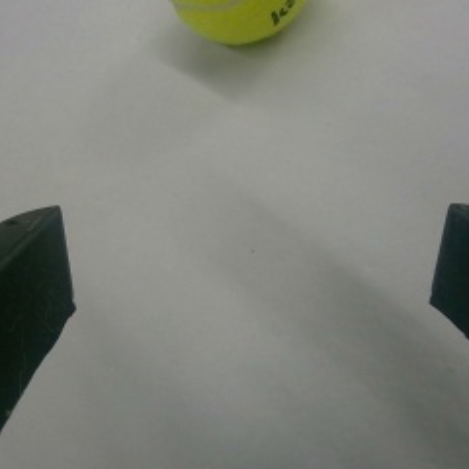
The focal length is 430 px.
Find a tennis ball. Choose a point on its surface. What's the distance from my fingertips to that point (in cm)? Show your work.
Where the fingertips would meet: pixel (255, 259), depth: about 11.2 cm
Tennis ball: pixel (233, 22), depth: about 16.6 cm
Ahead = object depth - fingertip depth = 16.6 - 11.2 = 5.4 cm
Right of the fingertips: about -0.4 cm
Down from the fingertips: about -9.0 cm
Straight-line distance = sqrt(ahead^2 + right^2 + down^2) = sqrt(5.4^2 + (-0.4)^2 + (-9.0)^2) = 10.5 cm
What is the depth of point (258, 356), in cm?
13.9
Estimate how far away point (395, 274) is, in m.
0.138
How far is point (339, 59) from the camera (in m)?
0.179
